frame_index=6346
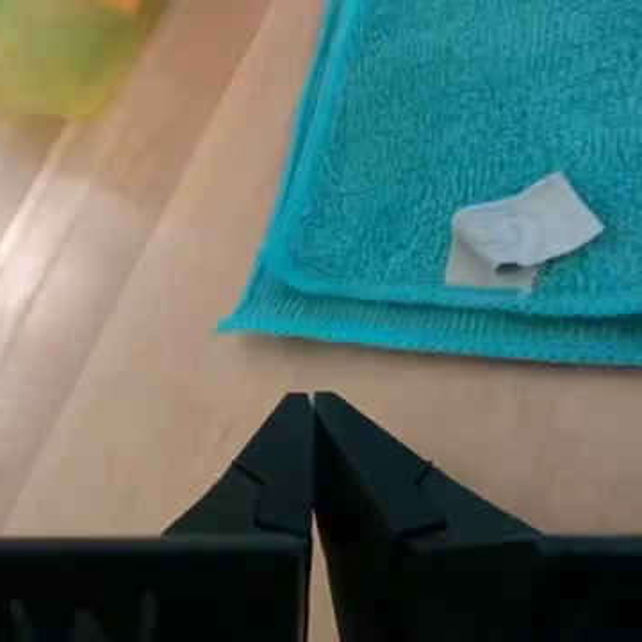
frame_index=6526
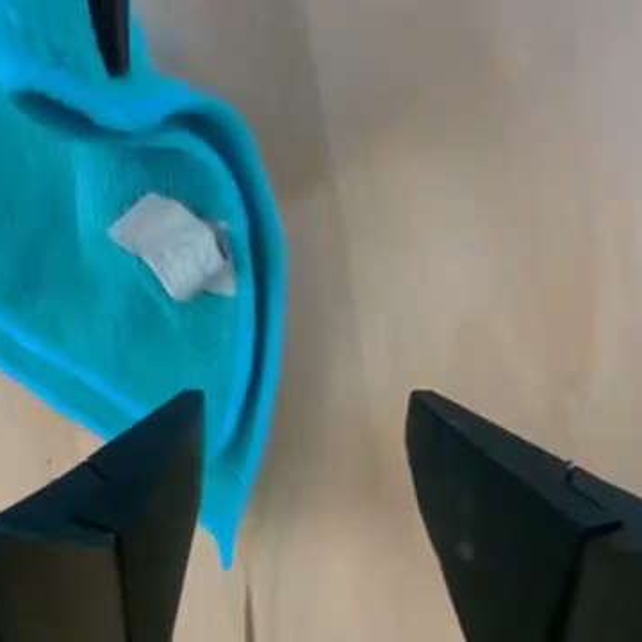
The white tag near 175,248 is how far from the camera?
6 in
